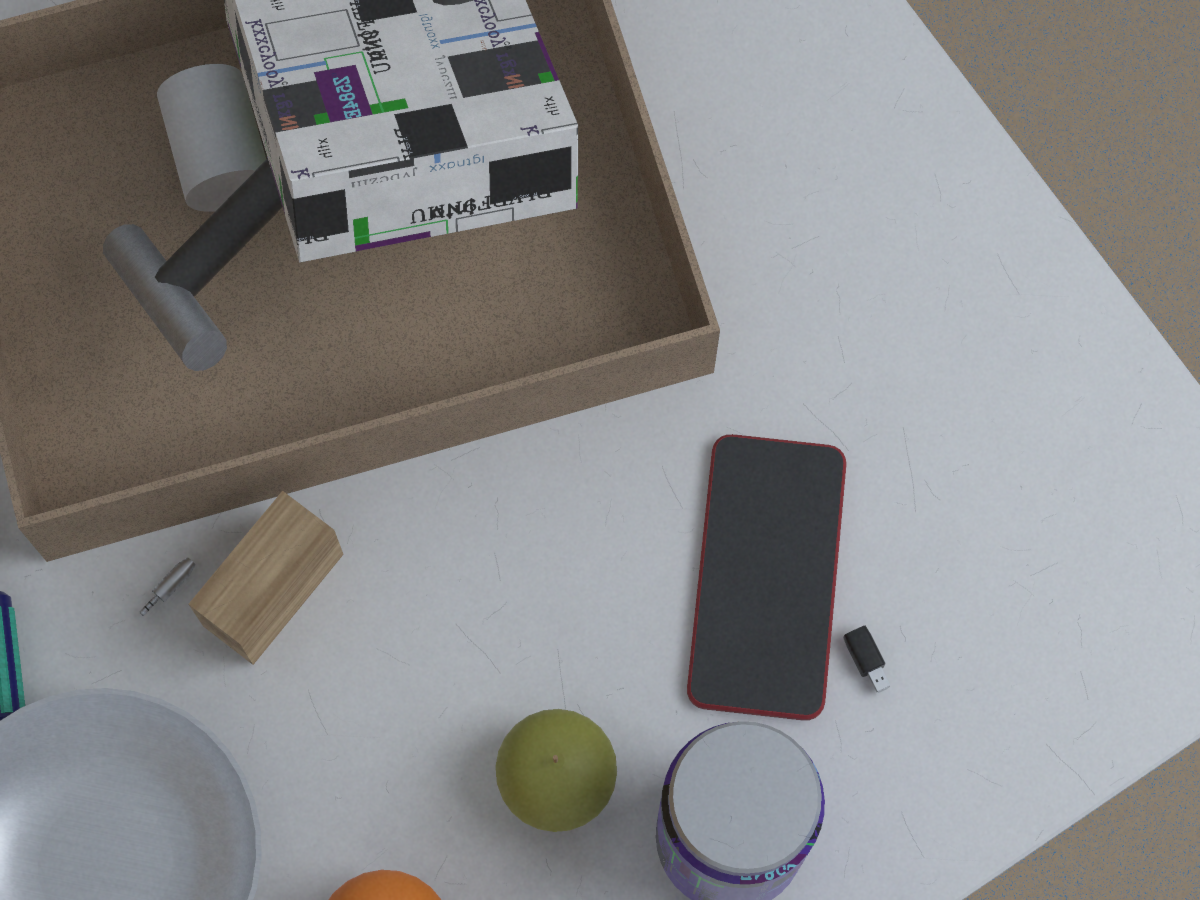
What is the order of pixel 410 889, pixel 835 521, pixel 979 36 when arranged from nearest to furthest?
pixel 410 889 < pixel 835 521 < pixel 979 36

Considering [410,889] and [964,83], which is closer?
[410,889]

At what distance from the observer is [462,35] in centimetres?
137.3

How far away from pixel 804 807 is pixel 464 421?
0.31 m

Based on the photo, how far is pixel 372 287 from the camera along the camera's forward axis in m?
1.49

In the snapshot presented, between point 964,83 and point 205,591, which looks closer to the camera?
point 205,591

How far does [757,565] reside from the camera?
1.43 metres

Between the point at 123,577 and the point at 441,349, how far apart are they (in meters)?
0.23

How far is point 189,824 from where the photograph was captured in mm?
1393

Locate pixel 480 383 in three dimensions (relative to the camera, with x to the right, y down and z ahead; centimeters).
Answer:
(-7.0, -3.9, 147.0)

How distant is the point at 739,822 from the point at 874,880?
0.551ft

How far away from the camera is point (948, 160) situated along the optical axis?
59.62 inches

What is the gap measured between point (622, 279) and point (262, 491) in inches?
9.69

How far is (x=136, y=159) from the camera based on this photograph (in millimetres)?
1510

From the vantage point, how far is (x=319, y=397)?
1467 millimetres

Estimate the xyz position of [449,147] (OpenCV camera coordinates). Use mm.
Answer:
(-79, -158, 1315)

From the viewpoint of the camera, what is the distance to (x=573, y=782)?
1346 mm
